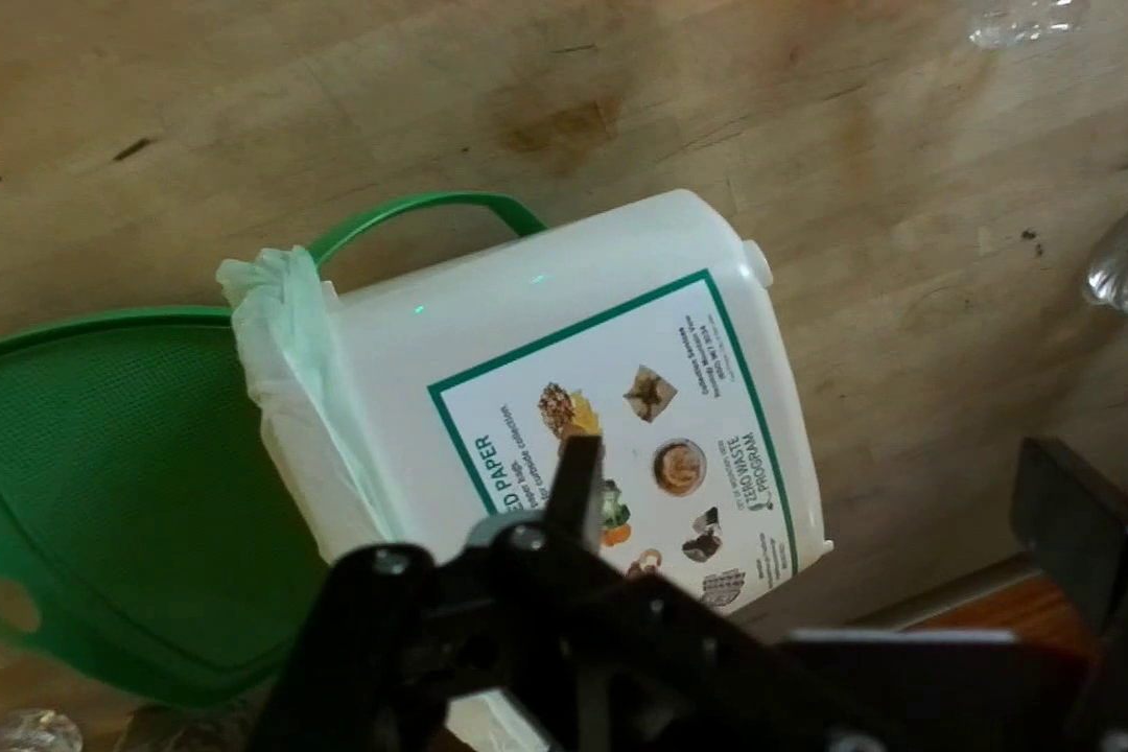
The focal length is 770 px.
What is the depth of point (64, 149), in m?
0.389
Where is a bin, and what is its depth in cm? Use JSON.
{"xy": [531, 283], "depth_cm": 31.0}
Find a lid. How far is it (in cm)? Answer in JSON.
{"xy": [143, 480], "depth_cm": 45.4}
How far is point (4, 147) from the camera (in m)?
0.383
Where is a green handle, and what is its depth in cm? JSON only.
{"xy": [438, 198], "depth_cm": 37.6}
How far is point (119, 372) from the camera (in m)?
0.427
